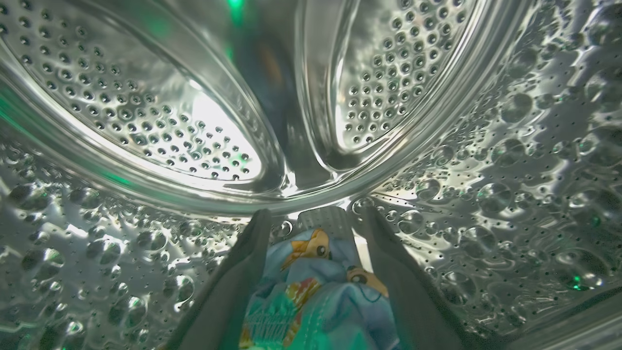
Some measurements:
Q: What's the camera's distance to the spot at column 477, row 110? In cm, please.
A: It's roughly 23.4 centimetres from the lens.
